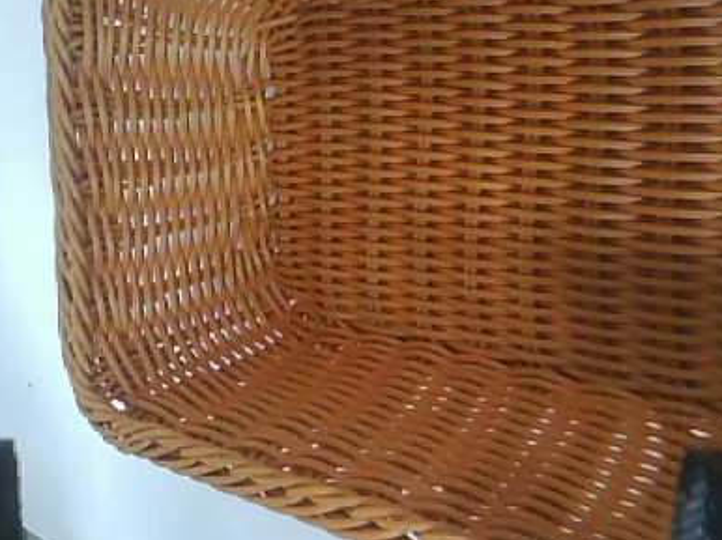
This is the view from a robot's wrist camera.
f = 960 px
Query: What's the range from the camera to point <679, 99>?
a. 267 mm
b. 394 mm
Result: a.
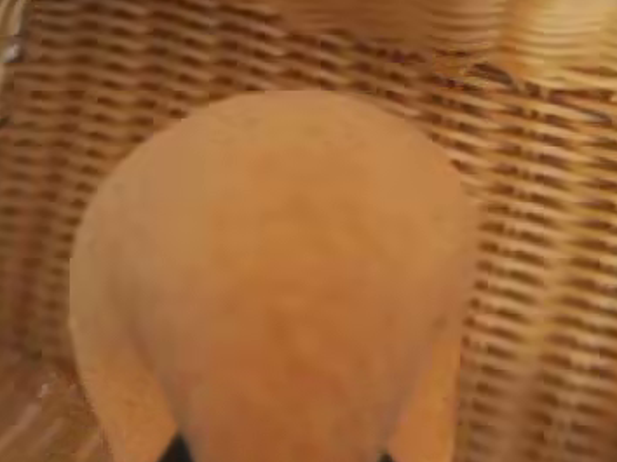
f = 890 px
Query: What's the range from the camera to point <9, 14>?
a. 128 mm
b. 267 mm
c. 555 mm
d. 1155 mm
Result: b.
